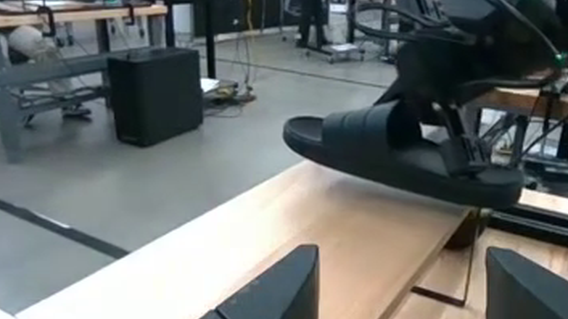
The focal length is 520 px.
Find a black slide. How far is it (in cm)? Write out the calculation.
Pixel: (367, 142)
Edge pixels: (395, 185), (414, 117)
Apparent span = √((414 - 395)² + (185 - 117)²) = 71 px
True span ≈ 6.8 cm
Distance = focal length · true span / apparent span = 520 · 6.8 / 71 = 49.8 cm
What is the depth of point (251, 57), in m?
5.626
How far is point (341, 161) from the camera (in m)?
0.510
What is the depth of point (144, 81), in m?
3.278
